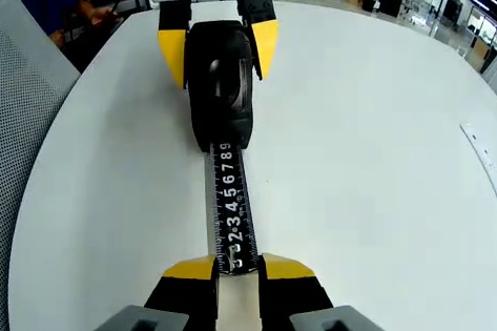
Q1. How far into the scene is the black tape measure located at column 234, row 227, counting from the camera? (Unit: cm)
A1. 12.9

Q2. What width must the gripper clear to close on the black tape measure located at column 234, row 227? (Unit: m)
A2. 0.022

